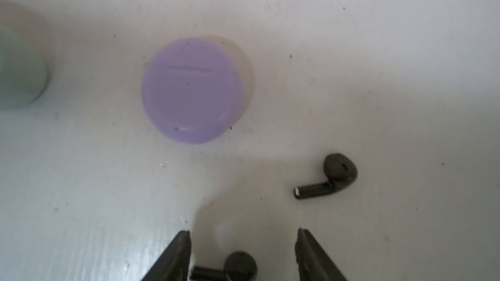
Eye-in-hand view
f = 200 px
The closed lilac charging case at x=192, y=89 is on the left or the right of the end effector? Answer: The answer is left.
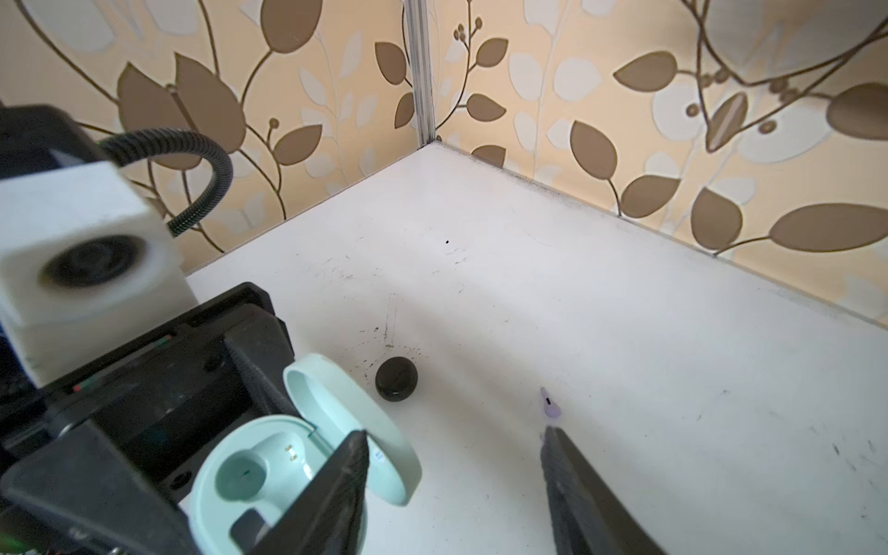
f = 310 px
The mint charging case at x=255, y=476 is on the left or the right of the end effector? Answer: The answer is left.
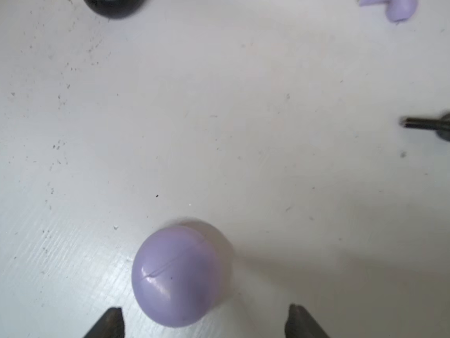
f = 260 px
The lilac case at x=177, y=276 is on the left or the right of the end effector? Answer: The answer is left.
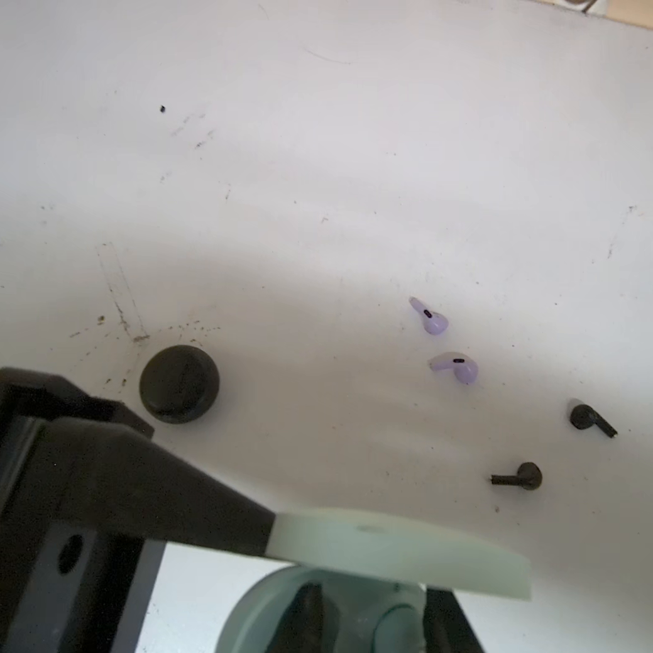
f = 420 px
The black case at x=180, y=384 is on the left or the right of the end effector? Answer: The answer is left.
